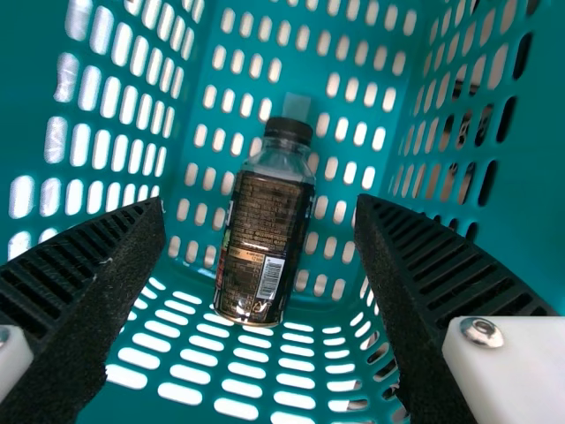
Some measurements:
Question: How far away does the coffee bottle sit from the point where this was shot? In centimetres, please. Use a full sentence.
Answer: The coffee bottle is at a depth of 25 cm.

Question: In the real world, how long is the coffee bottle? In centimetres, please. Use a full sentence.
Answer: In the real world, the longest dimension of the coffee bottle is about 16 cm.

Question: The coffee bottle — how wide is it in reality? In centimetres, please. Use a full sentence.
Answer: Measured across, the coffee bottle comes to 6 cm.

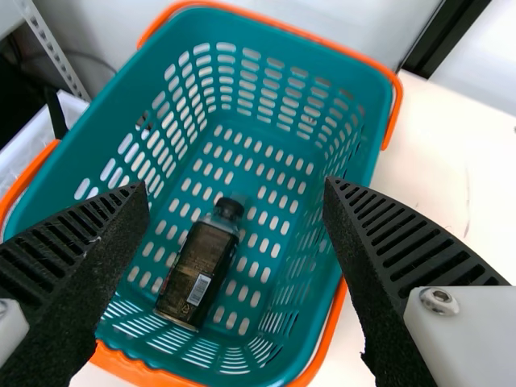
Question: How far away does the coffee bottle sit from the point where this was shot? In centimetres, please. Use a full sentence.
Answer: The coffee bottle is at a depth of 36 cm.

